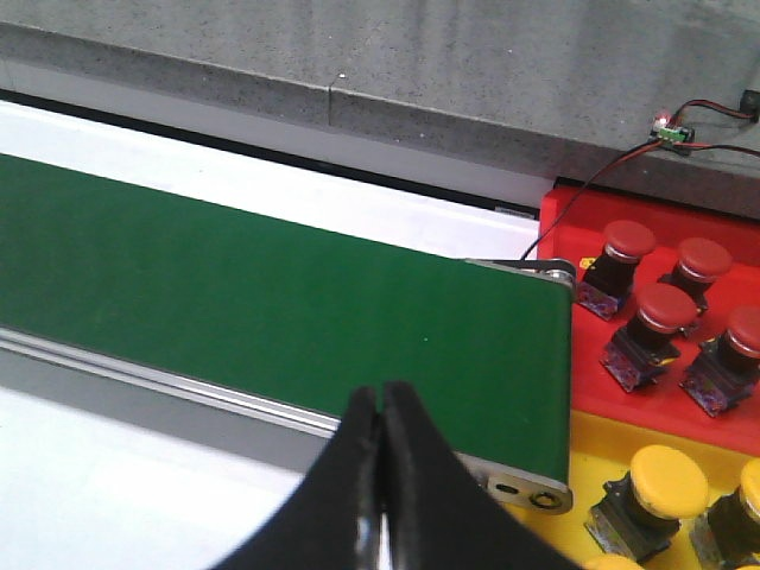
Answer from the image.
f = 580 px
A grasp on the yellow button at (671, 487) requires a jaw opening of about 4 centimetres.
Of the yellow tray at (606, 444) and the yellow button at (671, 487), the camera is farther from the yellow tray.
